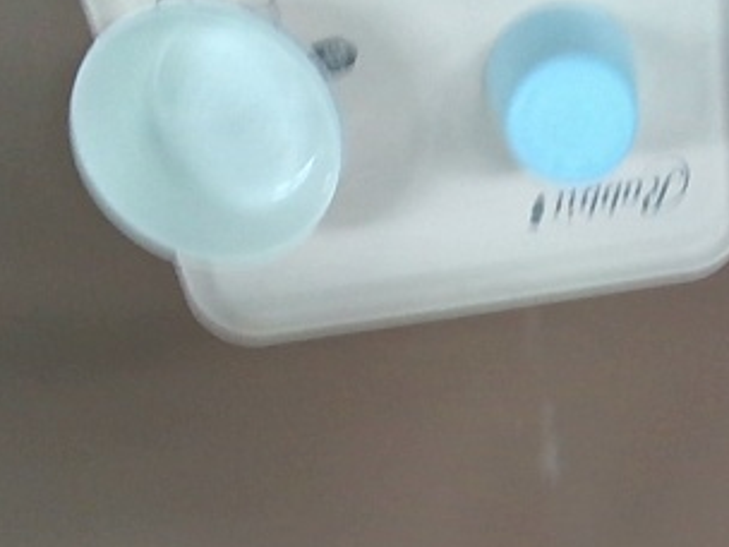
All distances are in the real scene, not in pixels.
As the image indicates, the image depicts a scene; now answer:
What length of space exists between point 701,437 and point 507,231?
0.180 metres

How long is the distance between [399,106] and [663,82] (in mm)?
133

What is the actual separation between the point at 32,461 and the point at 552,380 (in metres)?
0.319

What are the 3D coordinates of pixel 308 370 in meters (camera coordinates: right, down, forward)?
(-0.031, 0.057, 0.549)

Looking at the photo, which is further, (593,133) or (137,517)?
(137,517)

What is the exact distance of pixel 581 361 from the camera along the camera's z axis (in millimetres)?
527

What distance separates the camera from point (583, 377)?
1.741 feet

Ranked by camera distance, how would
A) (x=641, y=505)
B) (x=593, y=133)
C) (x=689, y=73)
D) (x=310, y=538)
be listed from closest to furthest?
(x=593, y=133)
(x=689, y=73)
(x=641, y=505)
(x=310, y=538)

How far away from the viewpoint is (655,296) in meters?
0.506

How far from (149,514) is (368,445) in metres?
0.149

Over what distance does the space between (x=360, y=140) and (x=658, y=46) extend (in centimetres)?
15.7

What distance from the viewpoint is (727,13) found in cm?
44.1

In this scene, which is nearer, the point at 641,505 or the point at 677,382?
the point at 677,382

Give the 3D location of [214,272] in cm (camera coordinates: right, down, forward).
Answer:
(-7.9, 0.0, 52.9)

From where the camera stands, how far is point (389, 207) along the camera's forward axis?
0.503m

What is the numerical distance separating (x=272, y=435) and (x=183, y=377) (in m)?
0.062

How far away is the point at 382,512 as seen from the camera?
0.584 meters

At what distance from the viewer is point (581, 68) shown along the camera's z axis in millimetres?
379

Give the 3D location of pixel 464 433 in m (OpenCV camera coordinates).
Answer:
(0.060, 0.096, 0.555)

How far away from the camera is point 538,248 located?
502 millimetres

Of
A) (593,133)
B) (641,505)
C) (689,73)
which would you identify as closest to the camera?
(593,133)

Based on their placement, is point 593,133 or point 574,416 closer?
point 593,133

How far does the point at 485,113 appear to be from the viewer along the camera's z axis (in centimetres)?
47.8
